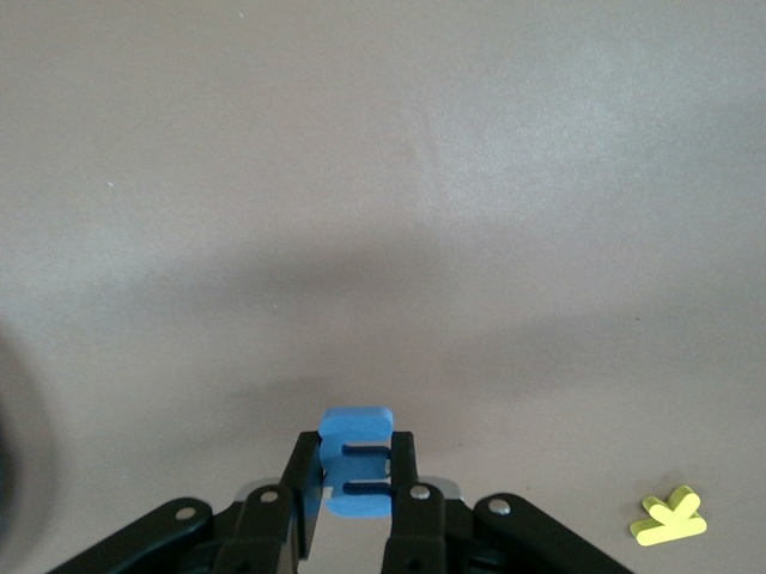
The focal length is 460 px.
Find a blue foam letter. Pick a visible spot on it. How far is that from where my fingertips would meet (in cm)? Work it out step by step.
Where the fingertips would meet: pixel (355, 457), depth ≈ 16.4 cm
Blue foam letter: pixel (356, 476), depth ≈ 15.1 cm
Ahead = object depth - fingertip depth = 15.1 - 16.4 = -1.3 cm
Right of the fingertips ≈ 0.1 cm
Down from the fingertips ≈ 0.2 cm
Straight-line distance = sqrt(ahead^2 + right^2 + down^2) = sqrt((-1.3)^2 + 0.1^2 + 0.2^2) = 1.3 cm
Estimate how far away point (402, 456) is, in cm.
13.9
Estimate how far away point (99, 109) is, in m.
0.222
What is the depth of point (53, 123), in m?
0.225
